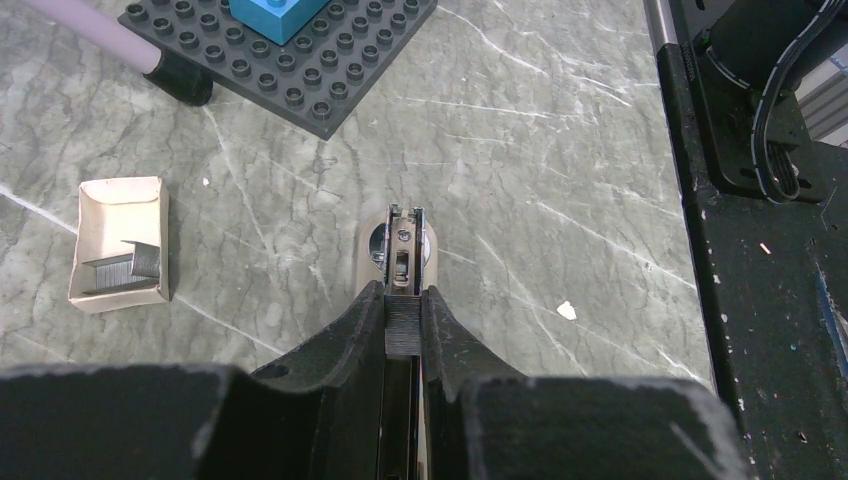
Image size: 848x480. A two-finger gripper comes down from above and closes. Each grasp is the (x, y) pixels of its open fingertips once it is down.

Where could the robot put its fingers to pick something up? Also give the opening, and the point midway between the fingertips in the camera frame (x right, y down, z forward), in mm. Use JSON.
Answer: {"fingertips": [[55, 254], [198, 236]], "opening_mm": 54, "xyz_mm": [-123, 1, 180]}

